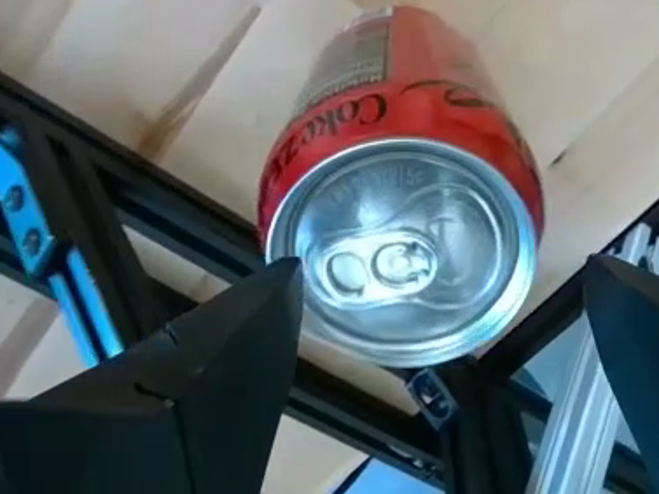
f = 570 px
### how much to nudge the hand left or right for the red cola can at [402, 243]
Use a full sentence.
Measured sideways from the fingers, the position of the red cola can at [402, 243] is 0.009 m left.

